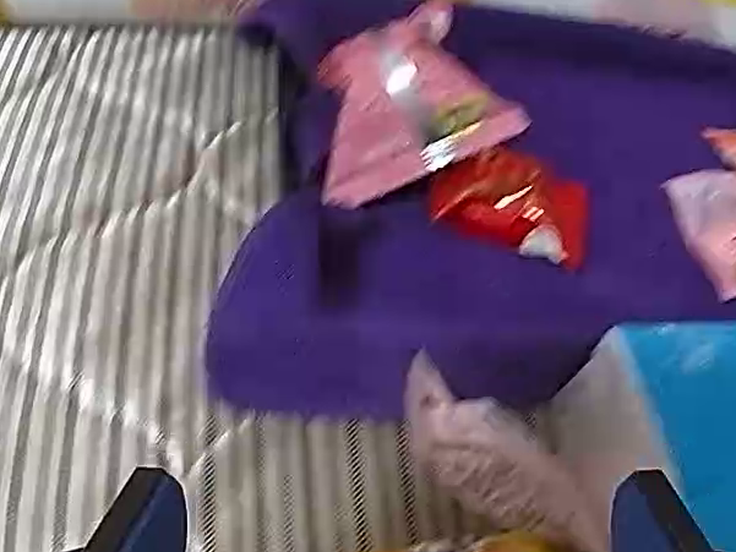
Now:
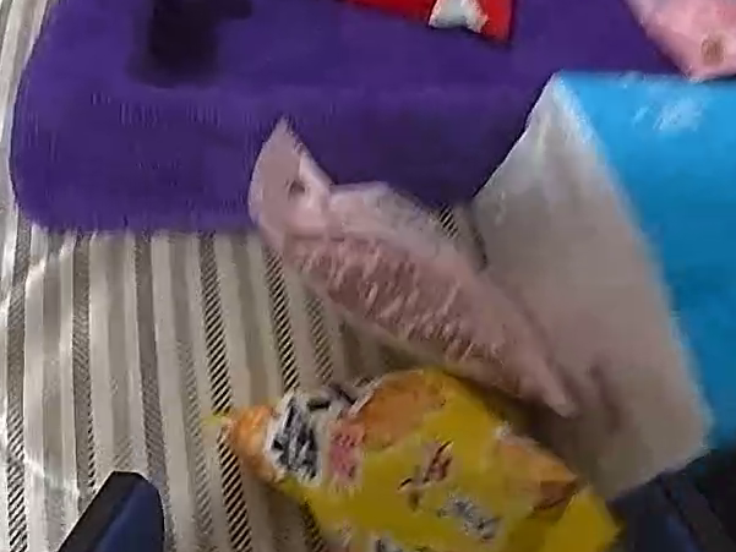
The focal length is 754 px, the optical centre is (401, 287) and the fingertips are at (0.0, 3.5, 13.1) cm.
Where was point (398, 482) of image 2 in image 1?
out of view
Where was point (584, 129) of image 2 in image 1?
[632, 370]
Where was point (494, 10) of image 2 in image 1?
[571, 245]
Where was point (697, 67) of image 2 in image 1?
[728, 286]
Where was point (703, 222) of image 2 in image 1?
[712, 438]
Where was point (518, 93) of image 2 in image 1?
[587, 325]
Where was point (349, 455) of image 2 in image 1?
out of view
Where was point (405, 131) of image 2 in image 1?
[505, 354]
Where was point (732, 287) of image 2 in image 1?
[729, 483]
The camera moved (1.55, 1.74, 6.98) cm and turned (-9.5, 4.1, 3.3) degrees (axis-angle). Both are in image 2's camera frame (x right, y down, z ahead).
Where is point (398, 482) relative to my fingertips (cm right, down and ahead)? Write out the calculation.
In image 1: out of view, so can't triangulate
Estimated depth ≈ 11.8 cm
Right of the camera = (x - centre x) * depth / focal length = (398 - 401) * 11.8 / 754 = 0.0 cm
Down from the camera = (y - centre y) * depth / focal length = (482 - 287) * 11.8 / 754 = 3.1 cm
Offset = (right, down, depth) - fingertips = (0.0, 3.1, 11.8) - (0.0, 3.5, 13.1) = (0.0, -0.4, -1.3) cm
If I closed now, would that point be between the fingertips? yes
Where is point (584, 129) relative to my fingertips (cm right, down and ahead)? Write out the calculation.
In image 1: (632, 370)
Lens distortion: too large to triangulate
Estimated depth ≈ 15.1 cm
Right of the camera ≈ 3.8 cm
Down from the camera ≈ -3.3 cm
Offset = (right, down, depth) - fingertips = (3.8, -3.3, 15.1) - (0.0, 3.5, 13.1) = (3.8, -6.8, 2.0) cm
If I closed now, would that point be between the fingertips? no
